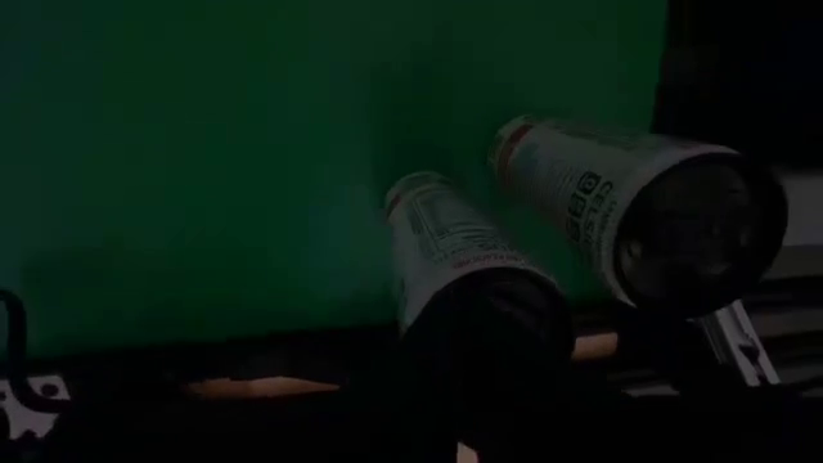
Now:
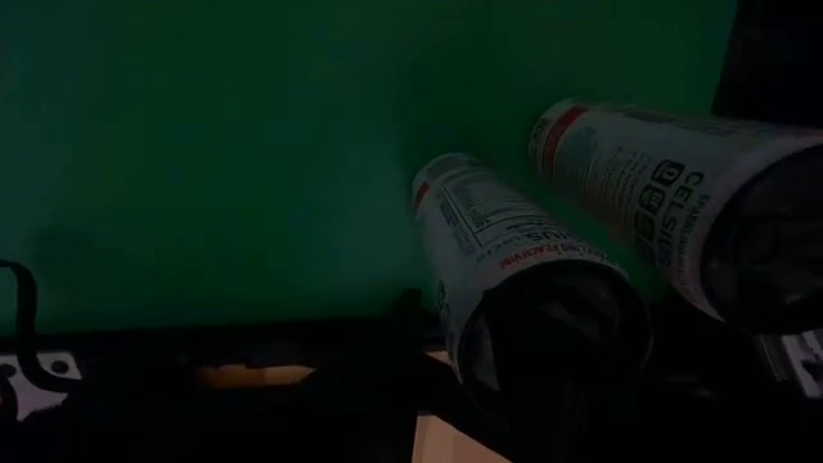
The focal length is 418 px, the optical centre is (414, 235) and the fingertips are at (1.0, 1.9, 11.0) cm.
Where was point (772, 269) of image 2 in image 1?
[671, 261]
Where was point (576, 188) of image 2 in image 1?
[525, 197]
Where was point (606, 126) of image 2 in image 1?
[545, 142]
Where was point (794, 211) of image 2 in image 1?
[688, 211]
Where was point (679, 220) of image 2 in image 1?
[596, 223]
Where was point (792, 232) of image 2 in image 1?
[684, 229]
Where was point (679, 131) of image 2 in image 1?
[597, 146]
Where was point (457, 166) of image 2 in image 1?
[426, 183]
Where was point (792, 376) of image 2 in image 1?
[732, 359]
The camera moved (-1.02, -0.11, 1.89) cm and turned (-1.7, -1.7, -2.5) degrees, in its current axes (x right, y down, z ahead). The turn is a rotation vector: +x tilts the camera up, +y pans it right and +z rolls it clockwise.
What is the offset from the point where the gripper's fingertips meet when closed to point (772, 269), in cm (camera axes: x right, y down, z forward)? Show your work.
In image 1: (671, 261)
Lens distortion: small
With the camera's turn undone = (671, 261) rotated by (1.7, 1.7, 2.5) degrees = (687, 261)
Parallax in x = 687 − 772 = -85 px
Pixels from centre = 687 − 414 = 273 px
Depth = (focal length × move right − pixels from centre × move ahead) / parallax = (418 × (-1.02) − 273 × 1.89) / (-85) = (-426.36 − 515.97) / (-85) = -942.33 / (-85) = 11.1 cm
Right of the camera = (x − centre x) × depth / focal length = (772 − 414) × 11.1 / 418 = 9.5 cm
Down from the camera = (y − centre y) × depth / focal length = (269 − 235) × 11.1 / 418 = 0.9 cm
From the fingertips = (right, down, depth) − fingertips = (9.5, 0.9, 11.1) − (1.0, 1.9, 11.0) = (8.5, -1.0, 0.1) cm
Is that point where the fingertips would close? no
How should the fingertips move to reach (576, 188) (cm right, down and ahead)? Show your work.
In image 1: (525, 197)
Lens distortion: small
With the camera's turn undone = (525, 197) rotated by (1.7, 1.7, 2.5) degrees = (541, 189)
Parallax in x = 541 − 576 = -35 px
Pixels from centre = 541 − 414 = 127 px
Depth = (focal length × move right − pixels from centre × move ahead) / parallax = (418 × (-1.02) − 127 × 1.89) / (-35) = (-426.36 − 240.03) / (-35) = -666.39 / (-35) = 19.0 cm
Right of the camera = (x − centre x) × depth / focal length = (576 − 414) × 19.0 / 418 = 7.4 cm
Down from the camera = (y − centre y) × depth / focal length = (188 − 235) × 19.0 / 418 = -2.1 cm
From the fingertips = (right, down, depth) − fingertips = (7.4, -2.1, 19.0) − (1.0, 1.9, 11.0) = (6.4, -4.0, 8.0) cm
Is that point where the fingertips would close? no
